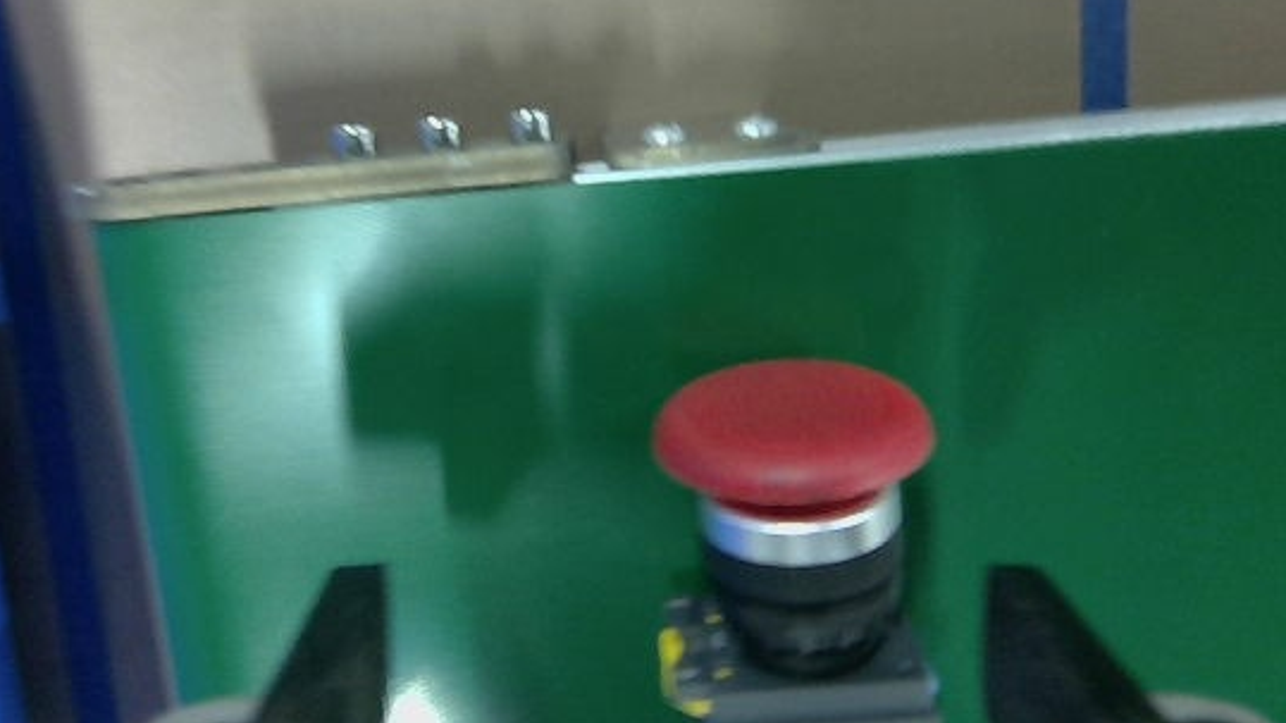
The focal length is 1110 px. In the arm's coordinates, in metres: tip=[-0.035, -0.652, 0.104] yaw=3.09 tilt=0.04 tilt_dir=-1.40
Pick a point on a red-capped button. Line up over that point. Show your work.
Red-capped button: pixel (762, 435)
Spot straight below the gripper: (686, 517)
Gap right in the image ≈ 0.012 m
Gap up in the image ≈ 0.018 m
Image right, in the arm's axes = (cos(yaw), sin(yaw)) = (cos(3.09), sin(3.09)) = (-0.999, 0.052)
Image up, in the arm's axes = (-sin(yaw), cos(yaw)) = (-0.052, -0.999)
Move = gap right × image right + gap up × image up = 0.012 × (-0.999, 0.052) + 0.018 × (-0.052, -0.999) = (-0.013, -0.017) m
Target = tip + move = (-0.035, -0.652) + (-0.013, -0.017) = (-0.048, -0.669) m
Distance to move = √((-0.013)² + (-0.017)²) = 0.021 m
Lined up already (within 0.02 m)? 0.021 ≥ 0.02, so no
